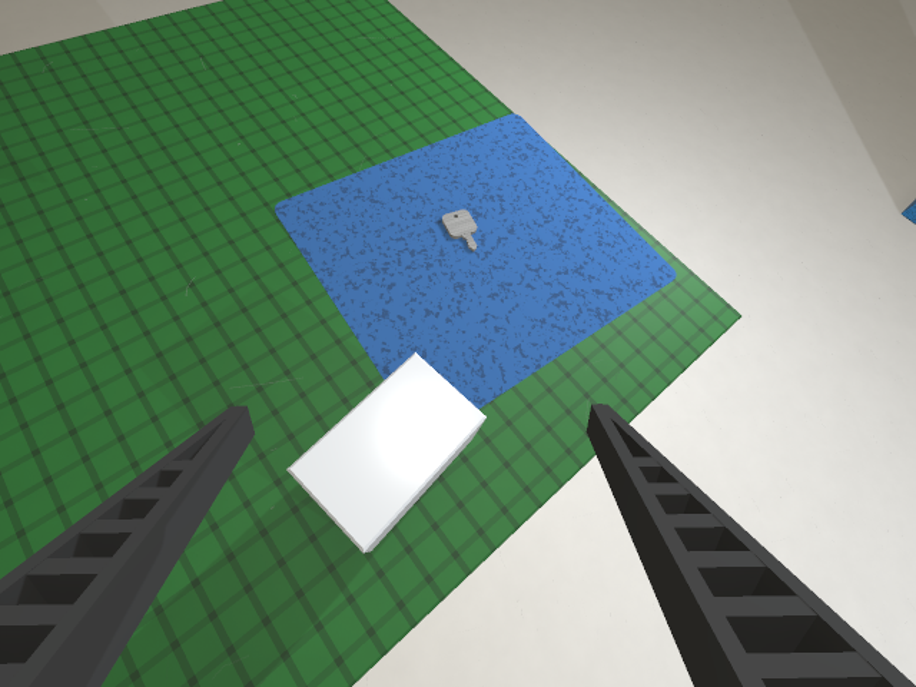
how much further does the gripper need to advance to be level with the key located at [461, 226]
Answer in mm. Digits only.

280

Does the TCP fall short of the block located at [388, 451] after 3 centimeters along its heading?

Yep

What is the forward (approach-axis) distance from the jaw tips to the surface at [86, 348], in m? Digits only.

0.160

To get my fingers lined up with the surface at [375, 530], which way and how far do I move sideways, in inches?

left by 1.2

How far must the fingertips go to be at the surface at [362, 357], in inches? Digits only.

7.8

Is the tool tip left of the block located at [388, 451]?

Nope

